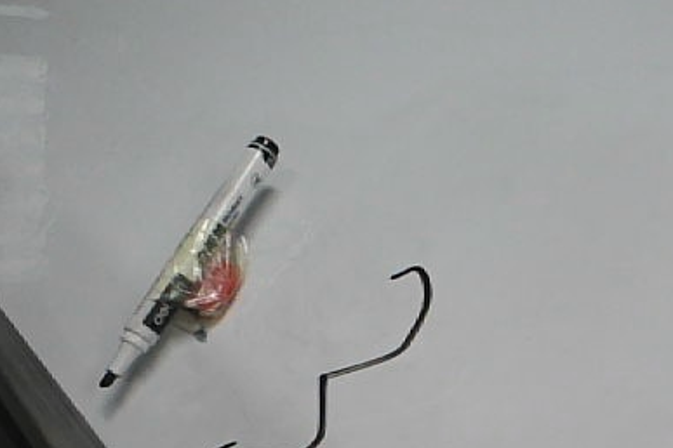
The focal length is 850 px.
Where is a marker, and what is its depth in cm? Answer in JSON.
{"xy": [179, 278], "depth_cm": 37.8}
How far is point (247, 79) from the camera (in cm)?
49.2
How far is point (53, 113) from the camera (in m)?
0.561
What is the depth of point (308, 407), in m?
0.337
